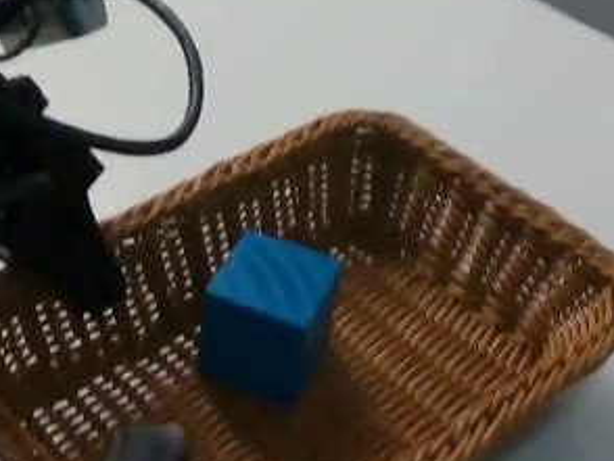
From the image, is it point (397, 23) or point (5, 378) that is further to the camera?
point (397, 23)

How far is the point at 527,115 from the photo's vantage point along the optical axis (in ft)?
2.749

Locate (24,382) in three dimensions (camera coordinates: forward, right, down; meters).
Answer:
(0.598, -0.134, 0.073)

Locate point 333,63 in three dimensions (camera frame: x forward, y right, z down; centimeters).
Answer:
(87.7, 1.8, -11.5)

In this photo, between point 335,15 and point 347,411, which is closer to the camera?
point 347,411

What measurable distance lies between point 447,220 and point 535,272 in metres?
0.058

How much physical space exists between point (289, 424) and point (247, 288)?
0.069 metres

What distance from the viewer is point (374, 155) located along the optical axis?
70.7cm

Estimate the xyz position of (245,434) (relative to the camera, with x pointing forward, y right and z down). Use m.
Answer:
(0.606, -0.029, 0.097)

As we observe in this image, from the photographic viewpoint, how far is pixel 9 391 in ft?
1.948

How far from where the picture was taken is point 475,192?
2.182 feet

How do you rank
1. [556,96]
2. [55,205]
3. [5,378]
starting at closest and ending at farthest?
1. [55,205]
2. [5,378]
3. [556,96]

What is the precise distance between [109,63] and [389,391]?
0.351 m

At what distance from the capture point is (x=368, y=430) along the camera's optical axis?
61.3cm

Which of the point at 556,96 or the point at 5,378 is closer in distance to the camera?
the point at 5,378

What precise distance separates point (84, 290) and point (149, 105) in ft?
0.926

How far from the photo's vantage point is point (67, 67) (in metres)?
0.860

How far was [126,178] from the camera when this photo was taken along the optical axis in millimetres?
765

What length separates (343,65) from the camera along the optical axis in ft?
2.872

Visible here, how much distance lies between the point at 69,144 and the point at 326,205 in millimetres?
234

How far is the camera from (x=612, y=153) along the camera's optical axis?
81.0 cm

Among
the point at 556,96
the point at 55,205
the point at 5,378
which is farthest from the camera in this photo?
the point at 556,96

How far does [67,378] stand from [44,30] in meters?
0.181
